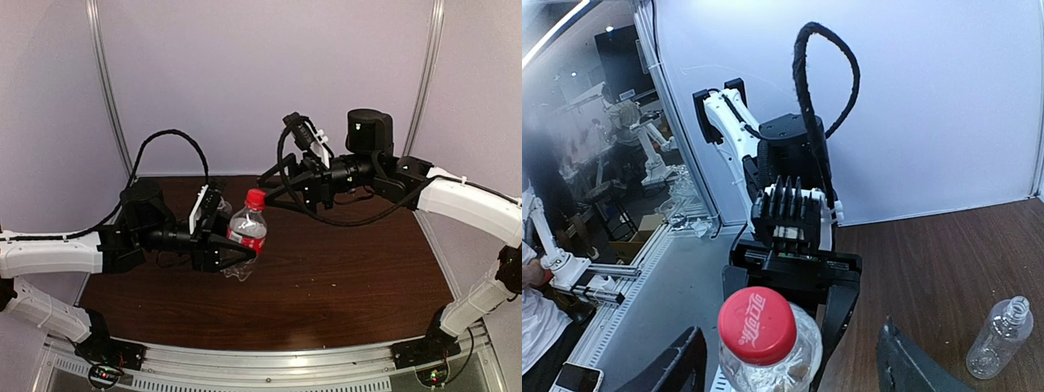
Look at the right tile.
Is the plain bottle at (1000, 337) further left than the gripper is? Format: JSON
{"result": false}
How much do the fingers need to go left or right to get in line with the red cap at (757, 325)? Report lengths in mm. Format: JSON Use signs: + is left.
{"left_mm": 12}
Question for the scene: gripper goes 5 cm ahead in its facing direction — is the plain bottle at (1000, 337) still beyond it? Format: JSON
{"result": true}
